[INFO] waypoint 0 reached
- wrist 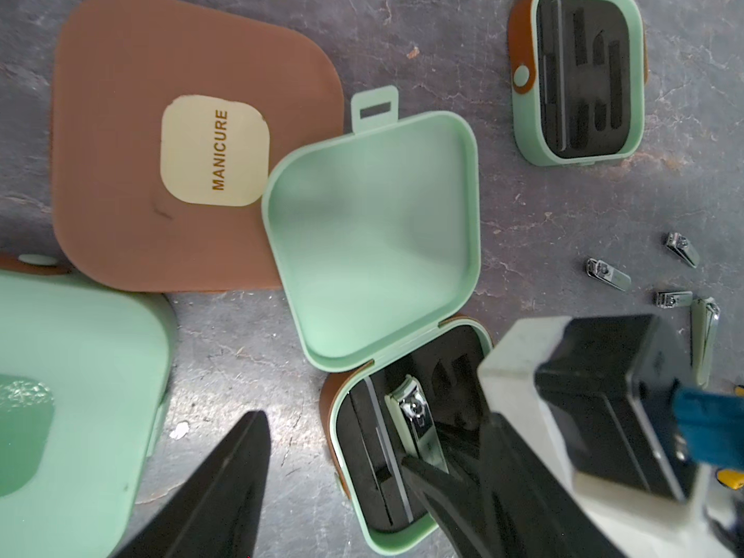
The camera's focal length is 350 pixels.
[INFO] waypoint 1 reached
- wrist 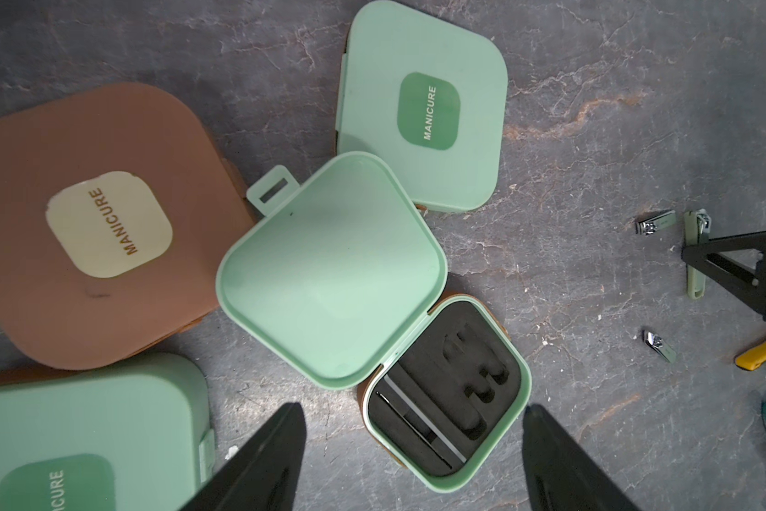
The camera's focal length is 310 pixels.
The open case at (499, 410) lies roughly 169mm from the fingertips.
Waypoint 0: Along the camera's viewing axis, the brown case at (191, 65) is 136mm out.
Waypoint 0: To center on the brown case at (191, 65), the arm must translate left.
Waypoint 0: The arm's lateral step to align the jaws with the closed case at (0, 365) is 126mm left.
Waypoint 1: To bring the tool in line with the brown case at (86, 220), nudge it left.
